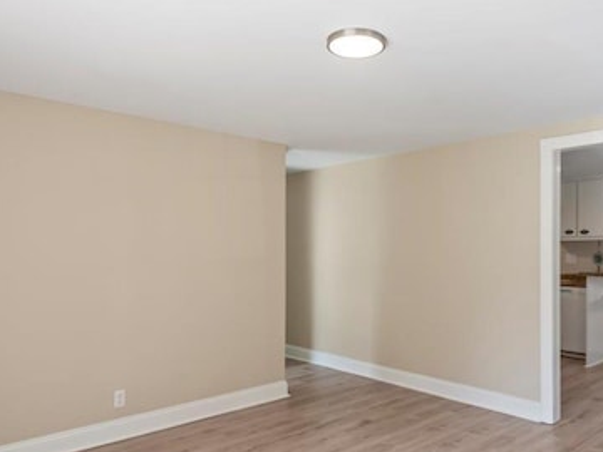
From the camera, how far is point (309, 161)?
5.66 metres

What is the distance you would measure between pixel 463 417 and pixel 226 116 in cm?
298

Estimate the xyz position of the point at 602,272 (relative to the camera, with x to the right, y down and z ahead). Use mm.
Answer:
(3773, 579, 6113)

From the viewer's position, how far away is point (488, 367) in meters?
4.20

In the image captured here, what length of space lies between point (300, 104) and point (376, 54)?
103 centimetres

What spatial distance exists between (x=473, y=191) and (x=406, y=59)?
82.5 inches

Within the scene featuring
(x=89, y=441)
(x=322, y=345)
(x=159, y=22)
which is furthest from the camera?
(x=322, y=345)

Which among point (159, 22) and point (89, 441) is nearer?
point (159, 22)

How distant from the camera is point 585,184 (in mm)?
6461

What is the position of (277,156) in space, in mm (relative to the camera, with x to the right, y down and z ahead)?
(-209, -631, 4773)

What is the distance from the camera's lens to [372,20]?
7.27 ft

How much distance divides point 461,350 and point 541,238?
1249 millimetres

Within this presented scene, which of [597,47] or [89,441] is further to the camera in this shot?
[89,441]

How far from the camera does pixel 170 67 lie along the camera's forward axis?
288 cm

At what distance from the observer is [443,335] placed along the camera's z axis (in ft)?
15.1

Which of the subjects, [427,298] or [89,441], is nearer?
[89,441]

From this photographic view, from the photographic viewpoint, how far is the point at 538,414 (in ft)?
12.5

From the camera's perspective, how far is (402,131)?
4.19 meters

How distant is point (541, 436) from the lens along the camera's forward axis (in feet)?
11.5

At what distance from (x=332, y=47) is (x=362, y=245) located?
10.7ft

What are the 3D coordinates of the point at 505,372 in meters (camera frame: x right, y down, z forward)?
(1.69, 1.22, 4.08)

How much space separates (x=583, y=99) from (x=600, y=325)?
12.0ft

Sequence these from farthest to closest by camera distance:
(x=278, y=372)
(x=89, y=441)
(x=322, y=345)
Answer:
(x=322, y=345) > (x=278, y=372) > (x=89, y=441)
